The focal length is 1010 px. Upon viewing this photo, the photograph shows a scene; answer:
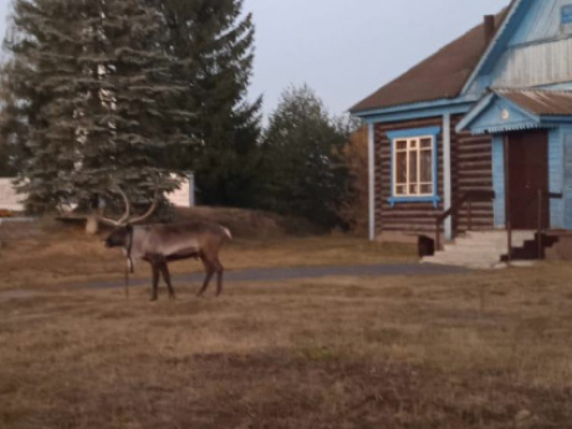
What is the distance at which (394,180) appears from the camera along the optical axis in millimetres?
29279

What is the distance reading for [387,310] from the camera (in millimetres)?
13002

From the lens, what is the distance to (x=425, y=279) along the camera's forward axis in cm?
1842

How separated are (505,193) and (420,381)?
16017 millimetres

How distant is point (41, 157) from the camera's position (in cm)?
2731

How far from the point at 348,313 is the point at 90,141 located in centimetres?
1603

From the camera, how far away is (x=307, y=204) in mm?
43703

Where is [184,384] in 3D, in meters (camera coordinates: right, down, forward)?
(-0.81, 1.36, 8.06)

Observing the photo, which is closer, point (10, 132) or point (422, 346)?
point (422, 346)

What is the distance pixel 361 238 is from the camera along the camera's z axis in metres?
35.0

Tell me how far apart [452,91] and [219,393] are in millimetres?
20396

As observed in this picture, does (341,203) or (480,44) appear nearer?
(480,44)

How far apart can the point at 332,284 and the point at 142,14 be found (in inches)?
512

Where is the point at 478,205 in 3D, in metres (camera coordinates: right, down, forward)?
(4.95, -0.23, 26.38)

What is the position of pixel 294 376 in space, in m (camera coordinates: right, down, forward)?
(0.06, 1.31, 8.19)

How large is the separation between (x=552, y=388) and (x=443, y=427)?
133cm

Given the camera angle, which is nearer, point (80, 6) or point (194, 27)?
point (80, 6)

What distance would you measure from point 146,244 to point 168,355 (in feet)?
18.0

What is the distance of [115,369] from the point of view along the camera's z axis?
8825mm

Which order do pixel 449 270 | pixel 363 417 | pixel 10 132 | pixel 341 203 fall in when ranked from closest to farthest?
pixel 363 417
pixel 449 270
pixel 10 132
pixel 341 203

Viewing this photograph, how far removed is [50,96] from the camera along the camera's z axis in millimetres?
29663

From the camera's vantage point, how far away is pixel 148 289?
1707cm

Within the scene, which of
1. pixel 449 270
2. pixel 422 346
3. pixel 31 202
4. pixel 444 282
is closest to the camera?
pixel 422 346
